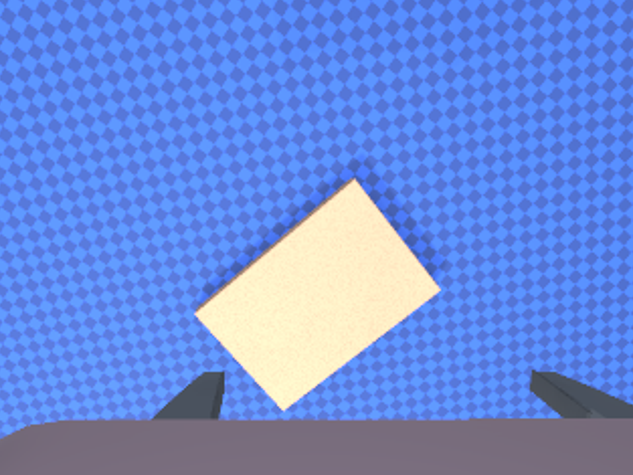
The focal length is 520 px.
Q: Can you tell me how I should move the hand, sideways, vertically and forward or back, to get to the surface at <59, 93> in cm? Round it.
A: 18 left, 11 up, 29 forward
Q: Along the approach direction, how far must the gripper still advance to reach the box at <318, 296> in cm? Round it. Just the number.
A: 27
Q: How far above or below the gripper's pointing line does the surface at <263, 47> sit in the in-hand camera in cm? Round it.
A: 14 up
